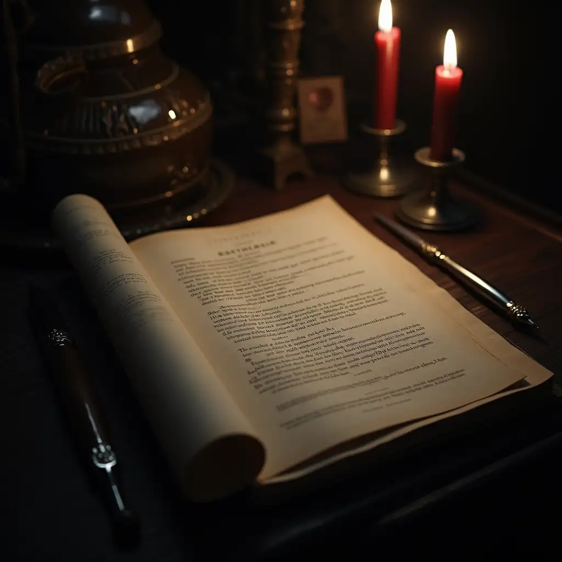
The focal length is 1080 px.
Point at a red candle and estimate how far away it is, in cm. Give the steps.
Pixel: (445, 102)
Opposite edges: (440, 161), (451, 30)
Span in the image = sqrt((451 - 440)^2 + (161 - 30)^2) = 131 px
Actual span ≈ 10.1 cm
Distance = focal length * actual span / span in the image = 1080 * 10.1 / 131 = 83.3 cm
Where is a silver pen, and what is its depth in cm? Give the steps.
Pixel: (460, 273)
Opposite edges: (376, 214), (538, 327)
Span in the image = sqrt((538 - 376)^2 + (327 - 214)^2) = 198 px
Actual span ≈ 14.3 cm
Distance = focal length * actual span / span in the image = 1080 * 14.3 / 198 = 78.0 cm
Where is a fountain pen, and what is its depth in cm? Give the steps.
Pixel: (83, 412)
Opposite edges: (35, 286), (132, 545)
Span in the image = sqrt((132 - 35)^2 + (545 - 286)^2) = 277 px
Actual span ≈ 16.6 cm
Distance = focal length * actual span / span in the image = 1080 * 16.6 / 277 = 64.7 cm
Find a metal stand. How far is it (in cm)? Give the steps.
Pixel: (436, 200)
Opposite edges: (427, 146), (437, 230)
Span in the image = sqrt((437 - 427)^2 + (230 - 146)^2) = 85 px
Actual span ≈ 6.7 cm
Distance = focal length * actual span / span in the image = 1080 * 6.7 / 85 = 85.1 cm
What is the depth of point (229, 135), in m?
1.018
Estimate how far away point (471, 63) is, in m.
0.931
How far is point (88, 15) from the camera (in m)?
0.792
